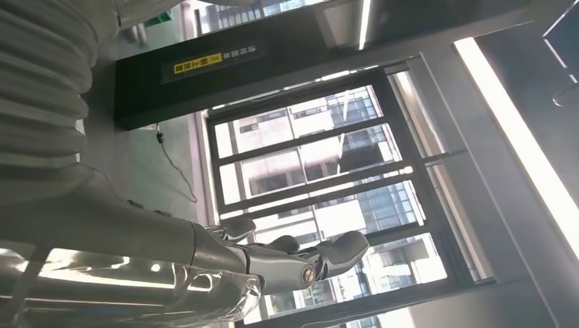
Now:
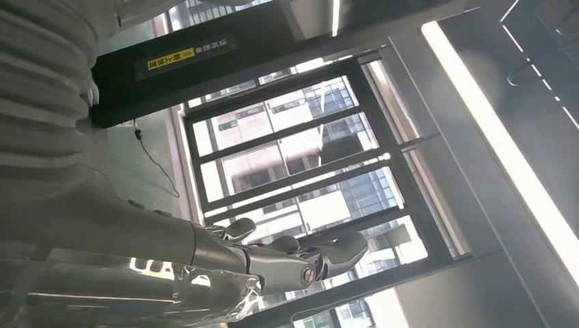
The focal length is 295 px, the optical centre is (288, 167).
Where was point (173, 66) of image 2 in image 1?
[199, 71]
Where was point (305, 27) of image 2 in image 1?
[338, 35]
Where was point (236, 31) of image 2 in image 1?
[266, 38]
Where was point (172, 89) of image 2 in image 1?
[197, 93]
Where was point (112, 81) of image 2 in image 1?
[137, 83]
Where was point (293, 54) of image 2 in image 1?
[324, 64]
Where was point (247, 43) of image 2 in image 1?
[277, 50]
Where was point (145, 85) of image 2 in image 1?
[169, 89]
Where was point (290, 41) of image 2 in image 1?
[321, 48]
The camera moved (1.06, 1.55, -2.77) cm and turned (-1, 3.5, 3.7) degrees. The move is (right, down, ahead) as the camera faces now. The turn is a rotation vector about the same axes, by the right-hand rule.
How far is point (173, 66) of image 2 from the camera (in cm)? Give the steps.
Same point in image 1: (199, 71)
Lens distortion: small
Corrected for the turn = (199, 71) rotated by (1, -3.5, -3.7) degrees = (172, 70)
Shift in y = 70 − 66 = 4 px, too small to triangulate
Depth by eye ≈ 49.6 cm
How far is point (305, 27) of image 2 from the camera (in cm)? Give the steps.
Same point in image 1: (338, 35)
Lens distortion: small
Corrected for the turn = (338, 35) rotated by (1, -3.5, -3.7) degrees = (311, 27)
Shift in x = 311 − 305 = 6 px, too small to triangulate
Depth by eye ≈ 49.3 cm
